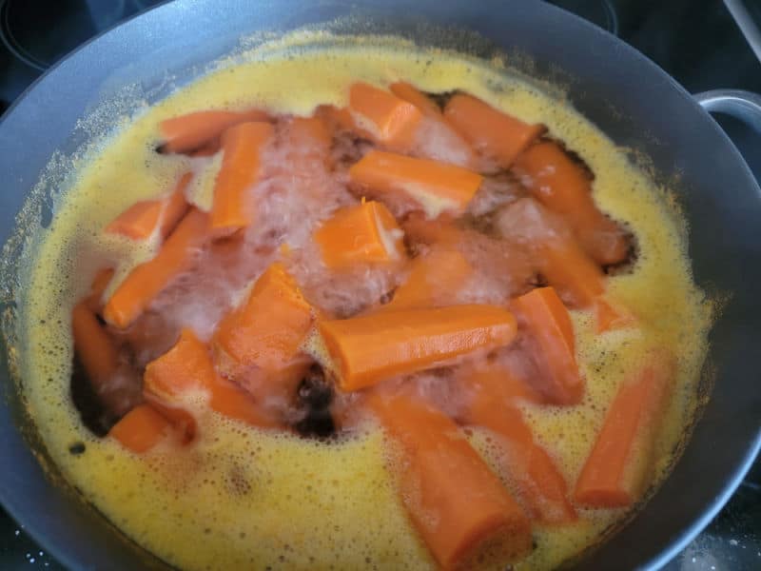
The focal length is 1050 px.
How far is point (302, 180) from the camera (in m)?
0.529
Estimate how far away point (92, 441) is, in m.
0.457
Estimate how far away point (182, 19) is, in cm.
55.6
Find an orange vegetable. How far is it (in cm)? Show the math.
Position in the image: (411, 341)
Edges: (331, 354), (514, 322)
Size in the image = √((514 − 331)² + (354 − 322)²) = 186 px
Real size ≈ 8.0 cm
Distance = focal length × real size ÷ size in the image = 1050 × 8.0 ÷ 186 = 45.2 cm
